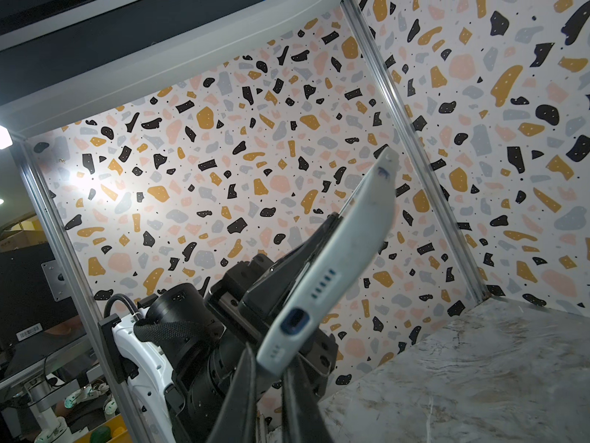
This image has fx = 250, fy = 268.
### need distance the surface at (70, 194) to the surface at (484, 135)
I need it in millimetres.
1069 millimetres

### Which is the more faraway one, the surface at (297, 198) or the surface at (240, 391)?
The surface at (297, 198)

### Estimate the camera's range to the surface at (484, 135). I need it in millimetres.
632 millimetres

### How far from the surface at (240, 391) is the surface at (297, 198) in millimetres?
701 millimetres

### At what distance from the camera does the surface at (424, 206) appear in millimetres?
822 millimetres

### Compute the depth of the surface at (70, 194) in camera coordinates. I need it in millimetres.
623 millimetres

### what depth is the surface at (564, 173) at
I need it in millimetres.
534 millimetres

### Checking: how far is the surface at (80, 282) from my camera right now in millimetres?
594 millimetres

